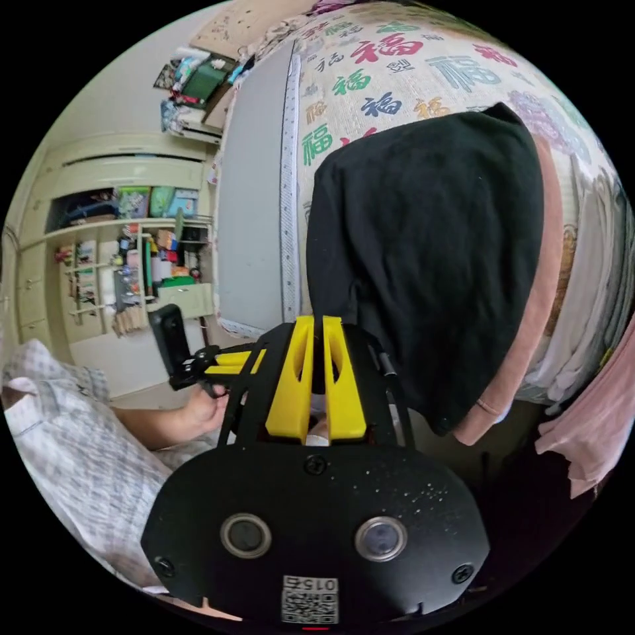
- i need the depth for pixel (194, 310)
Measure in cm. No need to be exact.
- 195 centimeters
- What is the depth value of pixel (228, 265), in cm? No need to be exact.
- 61 centimeters
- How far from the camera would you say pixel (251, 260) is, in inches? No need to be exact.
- 20 inches
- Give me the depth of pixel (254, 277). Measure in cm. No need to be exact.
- 51 centimeters
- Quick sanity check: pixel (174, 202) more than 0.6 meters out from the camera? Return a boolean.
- True
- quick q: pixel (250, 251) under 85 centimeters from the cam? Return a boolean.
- True
